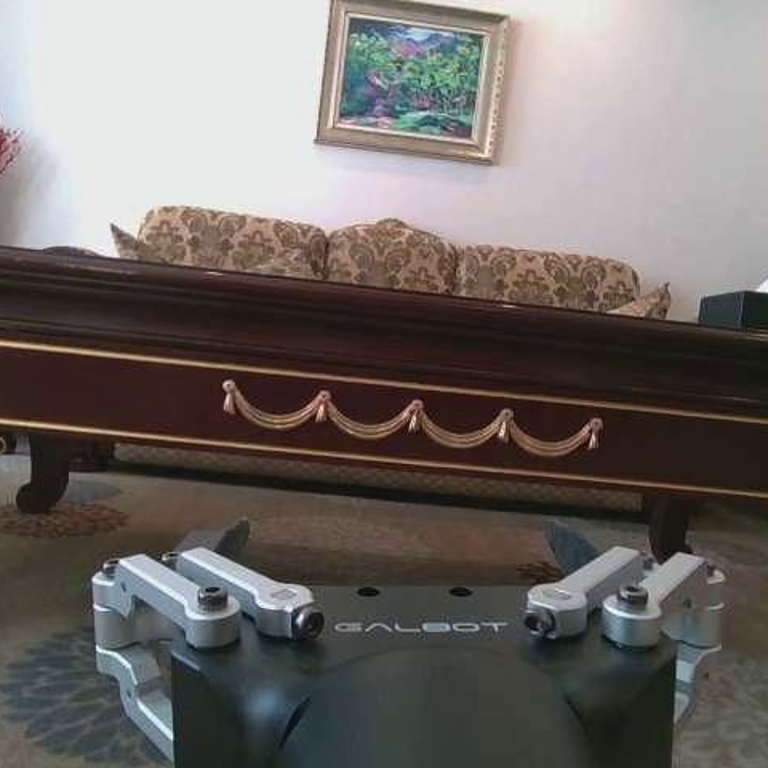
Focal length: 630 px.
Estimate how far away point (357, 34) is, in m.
2.716
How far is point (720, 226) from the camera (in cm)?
283.8
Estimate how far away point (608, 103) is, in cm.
278.9
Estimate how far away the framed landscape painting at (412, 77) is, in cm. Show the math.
True span ≈ 78.1 cm
Endpoints: (325, 67), (501, 89)
Span in the image = √((501 - 325)² + (89 - 67)²) = 177 px
Depth = focal length × true span / span in the image = 630 × 78.1 / 177 = 278.0 cm
